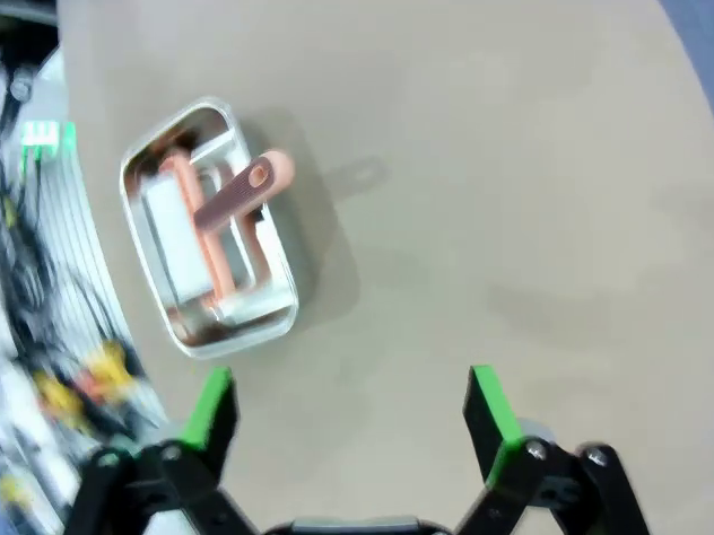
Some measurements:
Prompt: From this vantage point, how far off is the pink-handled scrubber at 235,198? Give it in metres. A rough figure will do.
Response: 0.26m

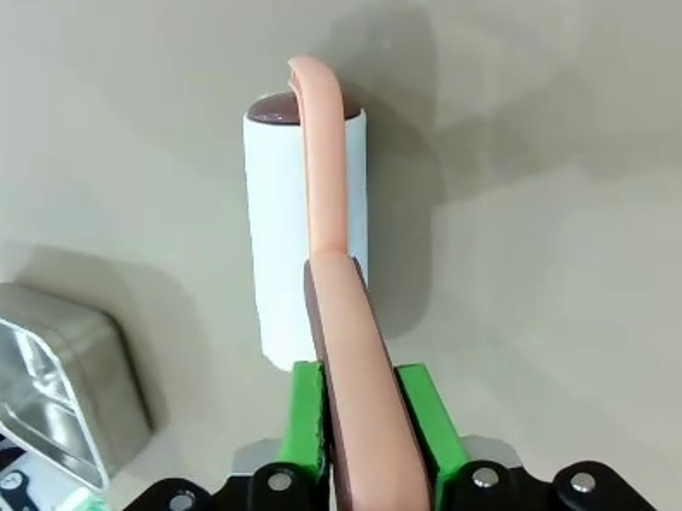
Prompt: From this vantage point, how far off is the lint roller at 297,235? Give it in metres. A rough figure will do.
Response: 0.23m

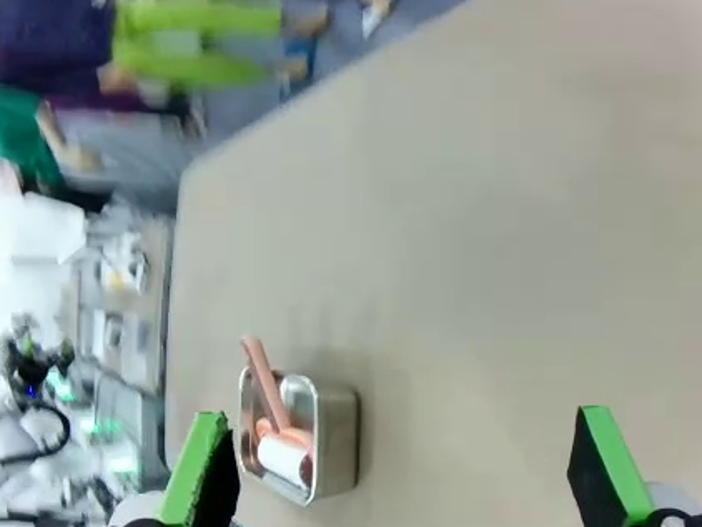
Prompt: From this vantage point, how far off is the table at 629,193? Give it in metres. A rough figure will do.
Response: 0.36m

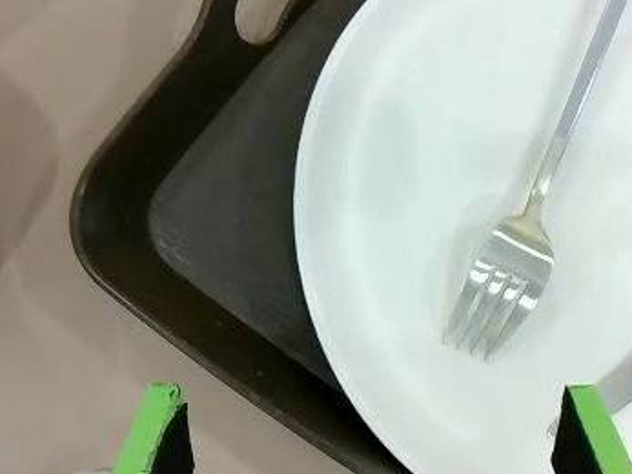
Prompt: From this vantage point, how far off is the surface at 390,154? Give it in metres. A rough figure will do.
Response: 0.23m

